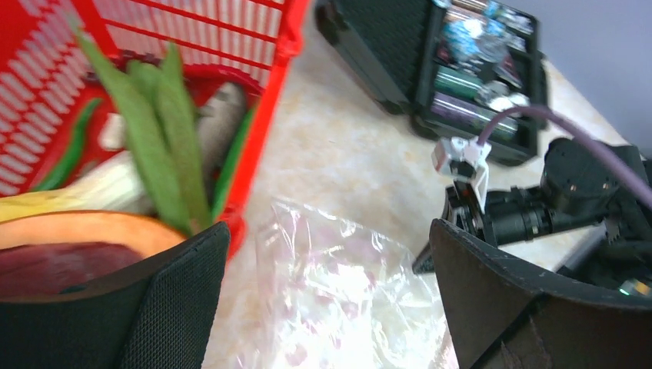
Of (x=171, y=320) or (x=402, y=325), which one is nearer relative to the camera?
(x=171, y=320)

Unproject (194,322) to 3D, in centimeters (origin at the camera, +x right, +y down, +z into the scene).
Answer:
(-4.5, 4.5, 10.9)

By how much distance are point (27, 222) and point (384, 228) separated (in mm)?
397

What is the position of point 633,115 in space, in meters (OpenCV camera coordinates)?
(0.624, -0.142, 0.677)

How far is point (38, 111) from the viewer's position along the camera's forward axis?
39.2cm

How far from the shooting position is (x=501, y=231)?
0.353 meters

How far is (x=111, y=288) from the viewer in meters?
0.076

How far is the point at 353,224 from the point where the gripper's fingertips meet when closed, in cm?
33.5

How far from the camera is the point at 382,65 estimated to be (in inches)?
17.22

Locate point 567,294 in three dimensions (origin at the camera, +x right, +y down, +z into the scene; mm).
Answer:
(49, 23, 68)

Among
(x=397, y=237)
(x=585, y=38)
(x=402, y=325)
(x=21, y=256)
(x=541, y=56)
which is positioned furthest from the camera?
(x=585, y=38)

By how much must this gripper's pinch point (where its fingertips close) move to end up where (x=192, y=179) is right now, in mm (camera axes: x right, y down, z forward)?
(-144, -25, 193)

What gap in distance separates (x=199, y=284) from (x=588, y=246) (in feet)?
2.071

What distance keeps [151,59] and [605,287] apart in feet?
2.492

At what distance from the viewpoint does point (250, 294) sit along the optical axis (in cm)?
41.9

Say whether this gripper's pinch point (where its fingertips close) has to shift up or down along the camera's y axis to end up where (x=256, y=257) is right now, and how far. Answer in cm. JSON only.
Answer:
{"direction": "down", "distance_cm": 7.7}

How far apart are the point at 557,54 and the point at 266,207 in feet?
2.391

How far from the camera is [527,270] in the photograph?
0.290 feet

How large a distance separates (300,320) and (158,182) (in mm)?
237

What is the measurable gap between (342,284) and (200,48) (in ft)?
1.235

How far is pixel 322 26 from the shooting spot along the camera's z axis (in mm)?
404

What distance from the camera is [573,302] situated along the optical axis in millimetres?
62

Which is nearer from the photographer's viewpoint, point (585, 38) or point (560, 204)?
point (560, 204)

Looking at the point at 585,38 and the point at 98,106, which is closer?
the point at 98,106

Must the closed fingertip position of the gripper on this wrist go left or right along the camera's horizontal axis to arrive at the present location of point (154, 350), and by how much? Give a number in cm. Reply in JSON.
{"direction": "left", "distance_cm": 4.5}

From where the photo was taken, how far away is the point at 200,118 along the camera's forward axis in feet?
1.403

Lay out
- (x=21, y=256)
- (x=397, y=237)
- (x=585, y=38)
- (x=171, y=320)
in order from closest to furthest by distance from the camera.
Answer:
(x=171, y=320) < (x=21, y=256) < (x=397, y=237) < (x=585, y=38)
